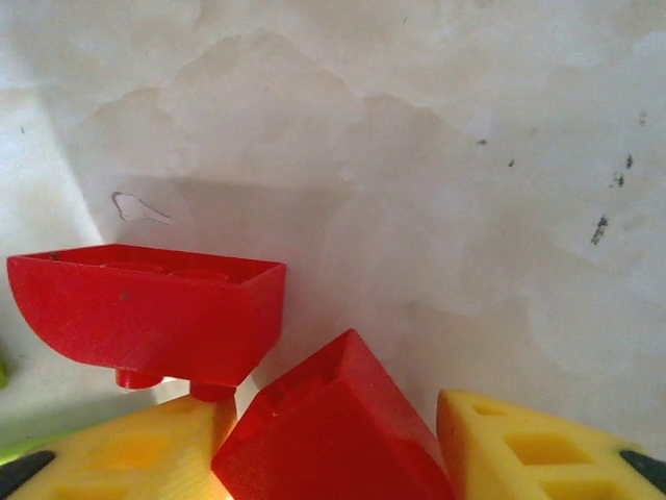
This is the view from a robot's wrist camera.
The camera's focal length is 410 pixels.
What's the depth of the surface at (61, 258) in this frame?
3.4 inches

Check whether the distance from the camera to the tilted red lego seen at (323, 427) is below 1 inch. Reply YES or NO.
NO

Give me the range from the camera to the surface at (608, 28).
3.5 inches

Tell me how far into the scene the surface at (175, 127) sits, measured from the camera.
4.0 inches

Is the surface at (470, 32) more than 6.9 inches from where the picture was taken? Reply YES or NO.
NO

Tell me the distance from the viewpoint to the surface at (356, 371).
3.2 inches

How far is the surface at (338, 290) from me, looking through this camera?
4.0 inches

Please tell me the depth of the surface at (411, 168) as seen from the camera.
3.8 inches

